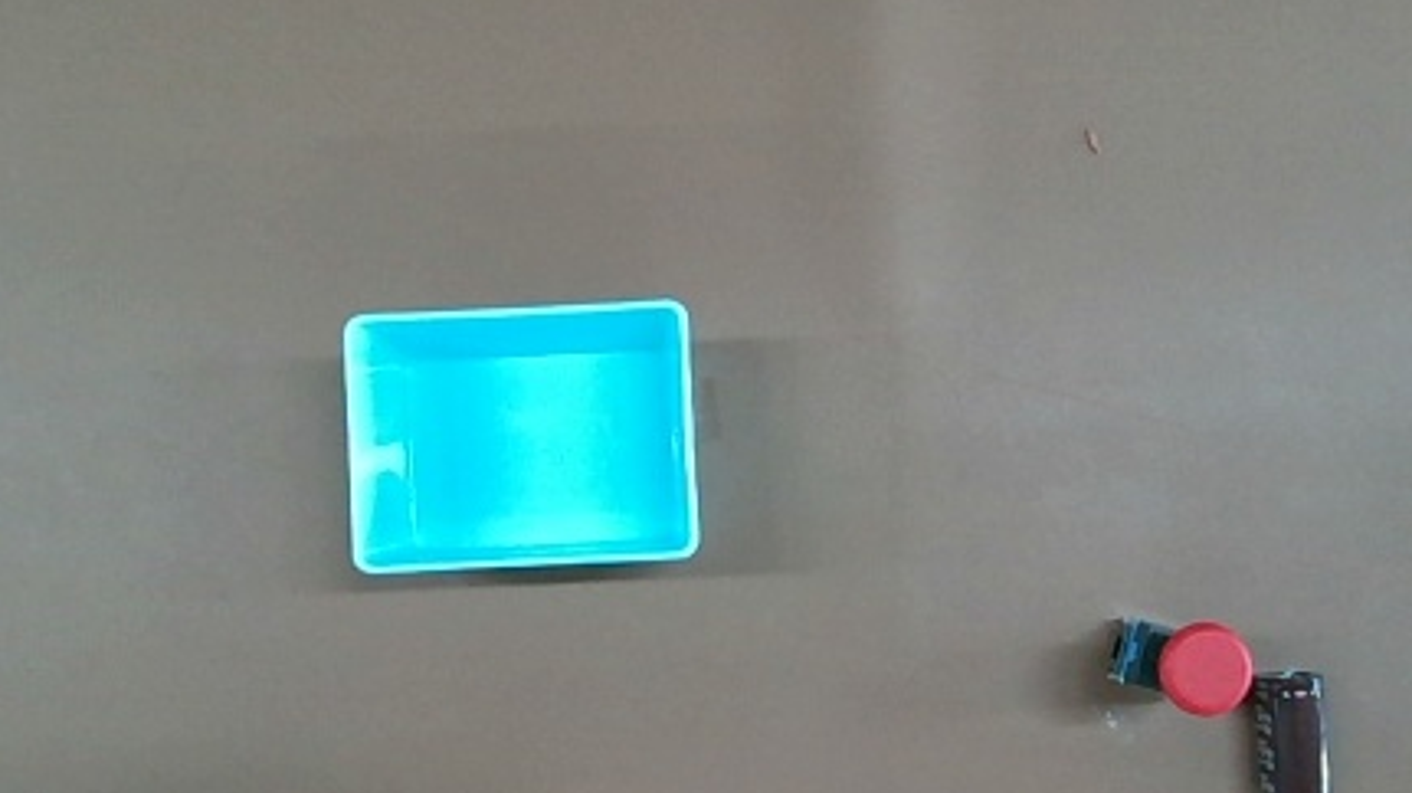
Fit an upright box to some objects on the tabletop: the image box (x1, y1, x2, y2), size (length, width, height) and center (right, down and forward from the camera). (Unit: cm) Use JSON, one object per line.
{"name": "blue plastic tray", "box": [344, 301, 701, 573], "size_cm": [14.5, 11.2, 5.4], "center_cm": [-8.0, 2.0, 57.0]}

